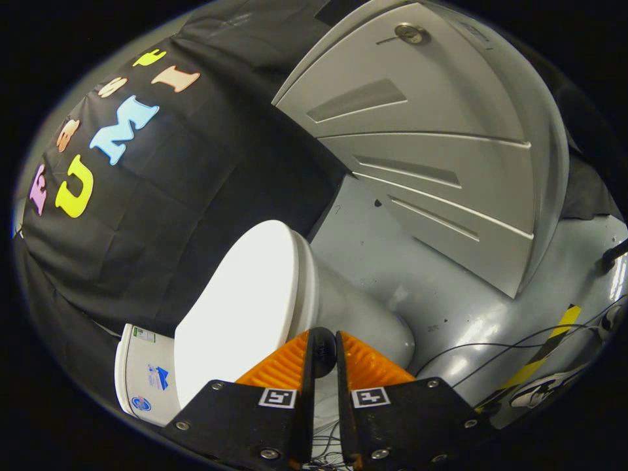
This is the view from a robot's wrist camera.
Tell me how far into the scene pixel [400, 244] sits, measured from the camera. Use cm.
about 53.7 cm
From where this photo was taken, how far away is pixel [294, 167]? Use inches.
about 40.8 in
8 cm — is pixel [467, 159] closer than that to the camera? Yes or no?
no
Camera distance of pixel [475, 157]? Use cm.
about 11.8 cm
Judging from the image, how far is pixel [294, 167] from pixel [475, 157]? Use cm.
about 99.9 cm
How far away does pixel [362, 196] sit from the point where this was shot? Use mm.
about 777 mm
